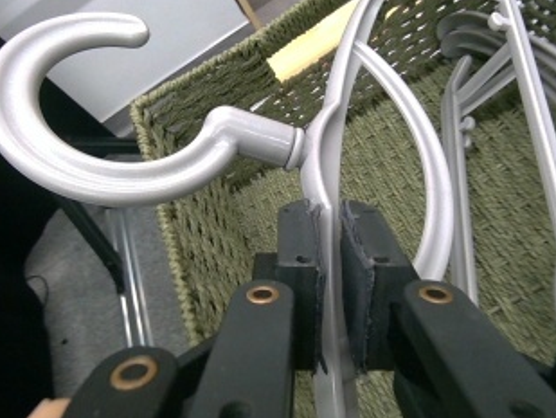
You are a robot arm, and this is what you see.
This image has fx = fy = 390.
Tell me how far into the scene the point at (69,390) sits, measured from the camera.
roughly 1093 mm
From the camera, how far is the green woven basket at (175,229)?
roughly 201 mm
Can you estimate how far the point at (265,236) is from the green woven basket at (175,229)?
roughly 114 mm
How far from the point at (72,121) is the point at (90,298)?
roughly 528 mm
Looking at this photo, would you say the point at (72,121) is nearer to the camera than the point at (234,267)? Reply YES or NO.
NO
So how far away from us is the point at (265,236) in this picture?
roughly 307 mm
